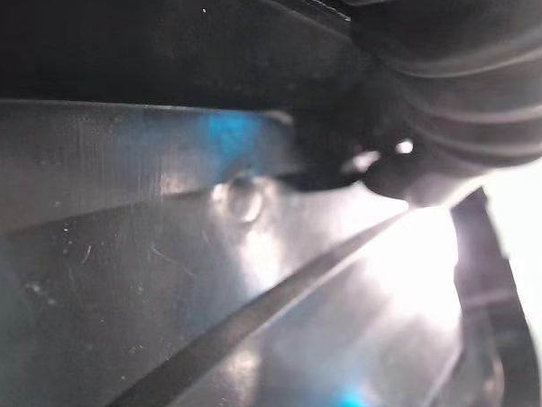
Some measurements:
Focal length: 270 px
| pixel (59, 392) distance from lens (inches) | 2.3 |
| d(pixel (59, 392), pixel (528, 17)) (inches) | 4.6 |
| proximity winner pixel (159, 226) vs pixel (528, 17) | pixel (528, 17) |
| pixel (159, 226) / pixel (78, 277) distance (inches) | 0.9 |
